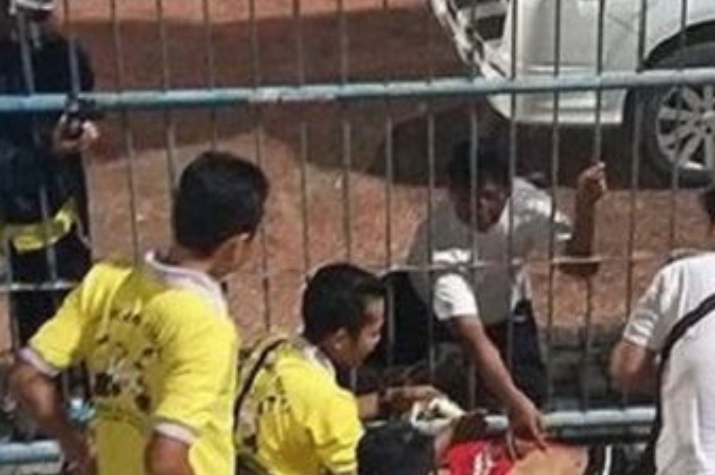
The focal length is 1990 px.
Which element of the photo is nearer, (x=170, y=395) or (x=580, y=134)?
(x=170, y=395)

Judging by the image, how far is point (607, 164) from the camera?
5.41m

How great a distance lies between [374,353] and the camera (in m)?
4.19

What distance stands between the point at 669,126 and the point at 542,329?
580mm

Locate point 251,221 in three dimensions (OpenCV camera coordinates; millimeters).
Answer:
(-183, -27, 3459)

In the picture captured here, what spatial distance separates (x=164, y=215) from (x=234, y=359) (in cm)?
159

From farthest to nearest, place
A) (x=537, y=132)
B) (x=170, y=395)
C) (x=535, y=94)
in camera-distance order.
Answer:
(x=537, y=132) → (x=535, y=94) → (x=170, y=395)

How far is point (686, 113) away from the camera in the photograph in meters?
4.55

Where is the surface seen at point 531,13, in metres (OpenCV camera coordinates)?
(0.49, -0.63, 5.61)

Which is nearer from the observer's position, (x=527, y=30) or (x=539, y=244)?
(x=539, y=244)

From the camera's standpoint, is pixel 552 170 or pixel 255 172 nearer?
pixel 255 172

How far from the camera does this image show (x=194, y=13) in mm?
7034

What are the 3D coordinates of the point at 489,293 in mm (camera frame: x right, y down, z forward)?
(281, 120, 4235)

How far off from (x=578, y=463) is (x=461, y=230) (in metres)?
0.54

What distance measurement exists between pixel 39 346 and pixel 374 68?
7.67 ft

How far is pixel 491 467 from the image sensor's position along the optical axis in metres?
3.94

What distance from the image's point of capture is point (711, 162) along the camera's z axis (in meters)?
4.47

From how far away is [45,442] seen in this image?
14.3 feet

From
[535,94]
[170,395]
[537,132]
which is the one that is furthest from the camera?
[537,132]

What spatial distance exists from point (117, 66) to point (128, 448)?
140cm

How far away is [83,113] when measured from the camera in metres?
4.03

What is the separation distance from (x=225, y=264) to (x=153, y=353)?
0.67 ft

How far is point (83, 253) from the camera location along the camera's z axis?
4398mm
